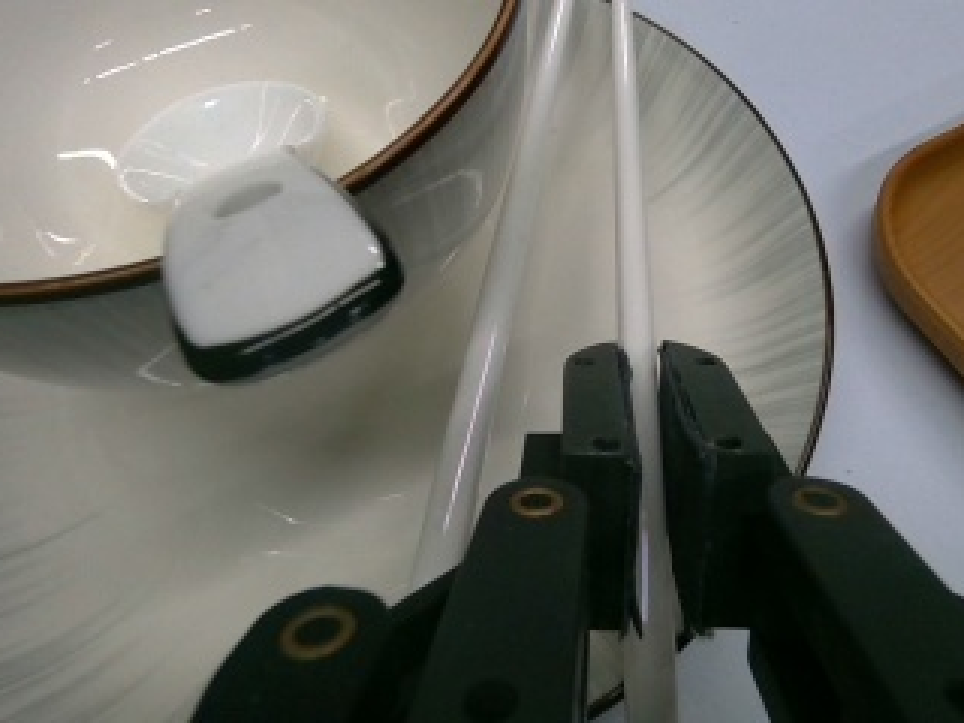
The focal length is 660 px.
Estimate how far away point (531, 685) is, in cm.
4.8
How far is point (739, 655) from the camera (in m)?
0.118
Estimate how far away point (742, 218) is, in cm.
13.9
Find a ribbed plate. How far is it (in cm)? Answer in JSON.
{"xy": [715, 227], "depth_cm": 14.4}
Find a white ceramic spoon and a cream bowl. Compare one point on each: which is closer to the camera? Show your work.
White ceramic spoon: pixel (269, 263), depth ≈ 5.1 cm
Cream bowl: pixel (112, 91), depth ≈ 12.8 cm
Comparison: 5.1 < 12.8
Closer: white ceramic spoon
